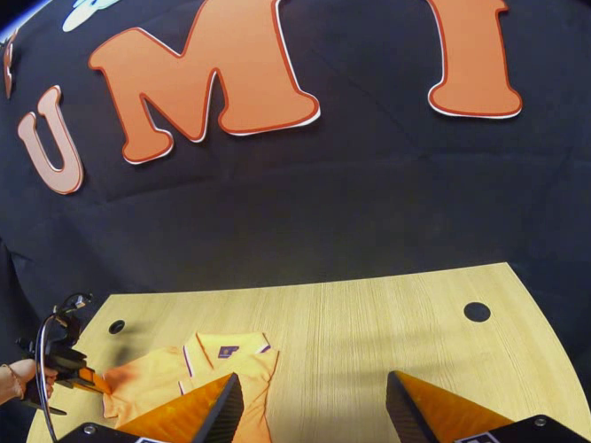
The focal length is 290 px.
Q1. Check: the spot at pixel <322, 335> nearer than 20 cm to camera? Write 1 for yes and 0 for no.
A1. 0

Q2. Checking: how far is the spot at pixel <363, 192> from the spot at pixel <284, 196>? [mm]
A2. My estimate is 131 mm.

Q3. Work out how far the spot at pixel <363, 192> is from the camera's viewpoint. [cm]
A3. 45.4 cm from the camera.

